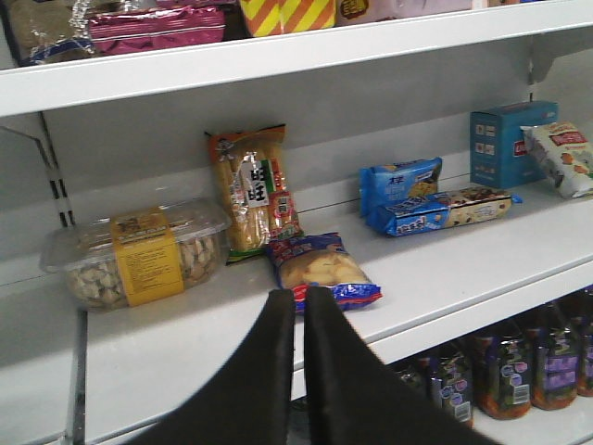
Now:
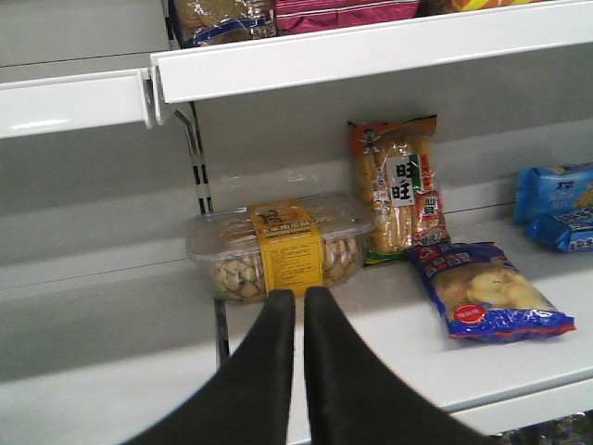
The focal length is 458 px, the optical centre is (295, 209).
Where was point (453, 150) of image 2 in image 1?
[305, 154]
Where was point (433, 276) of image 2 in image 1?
[280, 266]
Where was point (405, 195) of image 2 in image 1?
[260, 196]
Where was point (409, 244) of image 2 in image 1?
[267, 240]
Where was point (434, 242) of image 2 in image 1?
[288, 237]
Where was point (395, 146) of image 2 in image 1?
[248, 152]
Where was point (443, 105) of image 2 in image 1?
[291, 115]
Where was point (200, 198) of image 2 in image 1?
[61, 212]
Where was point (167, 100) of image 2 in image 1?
out of view
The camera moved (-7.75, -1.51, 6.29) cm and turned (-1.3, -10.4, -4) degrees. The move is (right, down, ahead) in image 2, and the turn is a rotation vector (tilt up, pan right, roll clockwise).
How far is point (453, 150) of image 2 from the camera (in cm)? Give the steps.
Same point in image 1: (305, 154)
Lens distortion: small
Without the rotation = (305, 154) rotated by (1.3, 10.4, 4) degrees = (394, 146)
Disparity in x = 394 - 453 = -59 px
Pixels from centre = 394 - 295 = 99 px
Depth = (focal length * move right - pixels from centre * move ahead) / disparity = (458 * (-7.75) - 99 * 6.29) / (-59) = (-3549.5 - 622.71) / (-59) = -4172.21 / (-59) = 70.7 cm
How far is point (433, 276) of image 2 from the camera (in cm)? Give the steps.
Same point in image 1: (280, 266)
Lens distortion: small
Without the rotation = (280, 266) rotated by (1.3, 10.4, 4) degrees = (360, 258)
Disparity in x = 360 - 433 = -73 px
Pixels from centre = 360 - 295 = 65 px
Depth = (focal length * move right - pixels from centre * move ahead) / disparity = (458 * (-7.75) - 65 * 6.29) / (-73) = (-3549.5 - 408.85) / (-73) = -3958.35 / (-73) = 54.2 cm
